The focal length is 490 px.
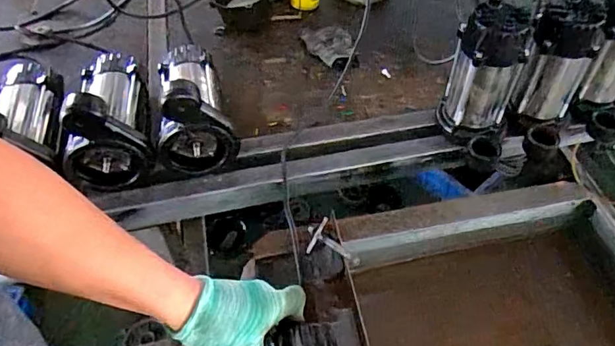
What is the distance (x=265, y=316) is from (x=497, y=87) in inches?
19.77

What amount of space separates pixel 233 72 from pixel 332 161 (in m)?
0.307

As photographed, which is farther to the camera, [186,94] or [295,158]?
[295,158]

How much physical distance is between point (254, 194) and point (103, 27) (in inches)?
19.29

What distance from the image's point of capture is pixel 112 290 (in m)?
0.456

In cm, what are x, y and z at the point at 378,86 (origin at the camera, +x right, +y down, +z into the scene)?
(14.0, -16.7, 92.1)

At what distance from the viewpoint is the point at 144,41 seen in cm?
98.2

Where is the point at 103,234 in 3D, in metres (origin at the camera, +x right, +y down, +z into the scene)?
(-0.179, 0.053, 0.456)

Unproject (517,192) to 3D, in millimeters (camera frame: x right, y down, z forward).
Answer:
(349, 33, 783)

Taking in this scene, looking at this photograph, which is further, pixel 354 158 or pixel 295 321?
pixel 354 158

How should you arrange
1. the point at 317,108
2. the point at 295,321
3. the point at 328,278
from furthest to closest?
the point at 317,108 > the point at 328,278 > the point at 295,321

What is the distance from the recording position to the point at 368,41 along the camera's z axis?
99.5 centimetres

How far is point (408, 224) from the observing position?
0.739 m

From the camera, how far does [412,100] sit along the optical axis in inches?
35.59

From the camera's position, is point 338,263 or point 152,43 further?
point 152,43

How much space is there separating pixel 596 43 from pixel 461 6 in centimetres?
44.5

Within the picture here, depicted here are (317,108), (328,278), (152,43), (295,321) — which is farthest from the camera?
(152,43)

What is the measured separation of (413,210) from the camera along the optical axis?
75.9 cm

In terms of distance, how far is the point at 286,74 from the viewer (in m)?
0.964

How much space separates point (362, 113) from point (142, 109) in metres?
0.385

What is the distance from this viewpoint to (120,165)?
2.490ft

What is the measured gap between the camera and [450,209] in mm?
755

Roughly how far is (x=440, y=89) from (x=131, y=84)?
54.5 centimetres
